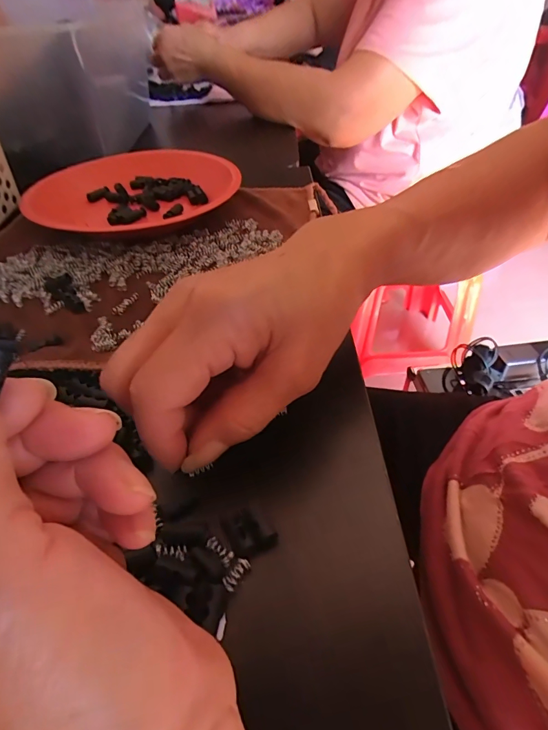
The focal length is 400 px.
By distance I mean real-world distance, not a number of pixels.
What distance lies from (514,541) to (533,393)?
0.14m

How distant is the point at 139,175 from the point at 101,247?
155 mm

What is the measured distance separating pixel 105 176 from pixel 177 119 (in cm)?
40.3

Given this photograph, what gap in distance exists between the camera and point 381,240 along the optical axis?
19.5cm

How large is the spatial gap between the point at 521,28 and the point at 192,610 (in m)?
0.89

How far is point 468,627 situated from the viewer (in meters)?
0.25

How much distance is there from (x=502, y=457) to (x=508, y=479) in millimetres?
19

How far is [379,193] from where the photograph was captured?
0.79m

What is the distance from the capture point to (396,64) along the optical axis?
1.838 feet

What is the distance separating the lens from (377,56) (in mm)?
560

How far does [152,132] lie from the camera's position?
27.18 inches

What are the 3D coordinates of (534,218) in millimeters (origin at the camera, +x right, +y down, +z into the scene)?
(177, -100, 274)

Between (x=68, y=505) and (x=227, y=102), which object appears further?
(x=227, y=102)

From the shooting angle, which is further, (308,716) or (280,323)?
(308,716)

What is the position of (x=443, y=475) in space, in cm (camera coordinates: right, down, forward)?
(14.3, 9.3, 33.9)

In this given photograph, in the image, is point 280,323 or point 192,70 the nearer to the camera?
point 280,323

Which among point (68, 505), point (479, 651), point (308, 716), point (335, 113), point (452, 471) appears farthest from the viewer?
point (335, 113)

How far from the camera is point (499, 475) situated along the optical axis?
0.28 metres

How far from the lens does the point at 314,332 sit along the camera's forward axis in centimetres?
16.5

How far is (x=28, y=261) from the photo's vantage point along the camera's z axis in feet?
1.11

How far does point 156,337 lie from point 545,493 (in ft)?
0.82

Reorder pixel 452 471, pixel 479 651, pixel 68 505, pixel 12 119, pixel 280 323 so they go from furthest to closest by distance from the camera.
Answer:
pixel 12 119 > pixel 452 471 > pixel 479 651 > pixel 280 323 > pixel 68 505

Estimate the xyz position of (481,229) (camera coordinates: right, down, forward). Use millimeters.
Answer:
(129, -85, 252)
